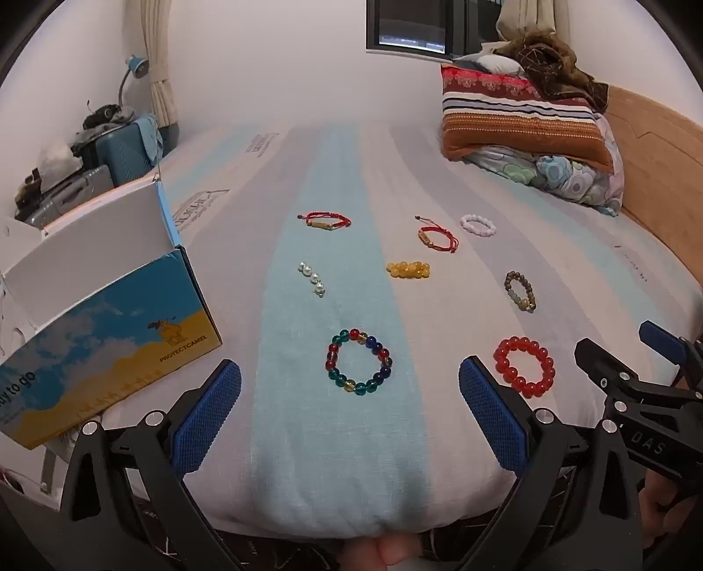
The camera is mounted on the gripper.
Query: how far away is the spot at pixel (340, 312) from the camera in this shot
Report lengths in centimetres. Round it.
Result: 28 centimetres from the camera.
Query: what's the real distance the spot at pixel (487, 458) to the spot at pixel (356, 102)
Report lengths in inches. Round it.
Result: About 53 inches apart.
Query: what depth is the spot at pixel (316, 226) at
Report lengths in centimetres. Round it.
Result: 42 centimetres or so.
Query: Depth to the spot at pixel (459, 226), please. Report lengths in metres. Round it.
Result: The depth is 0.44 metres.
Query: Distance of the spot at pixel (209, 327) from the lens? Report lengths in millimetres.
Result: About 226 millimetres.
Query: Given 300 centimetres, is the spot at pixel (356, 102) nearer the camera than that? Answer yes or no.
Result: Yes
